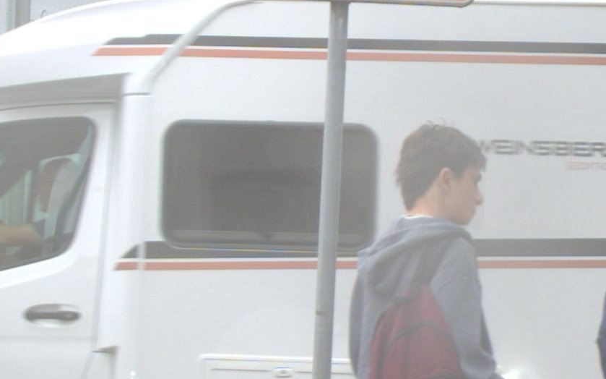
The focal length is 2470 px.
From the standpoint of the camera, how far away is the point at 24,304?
1072 centimetres

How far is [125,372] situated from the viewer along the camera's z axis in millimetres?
10667

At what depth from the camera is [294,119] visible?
10552 mm

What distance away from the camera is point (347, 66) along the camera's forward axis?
10552mm

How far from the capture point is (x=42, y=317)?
10685 mm

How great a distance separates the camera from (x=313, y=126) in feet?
34.4

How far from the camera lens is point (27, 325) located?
421 inches

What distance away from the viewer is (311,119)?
34.6 feet
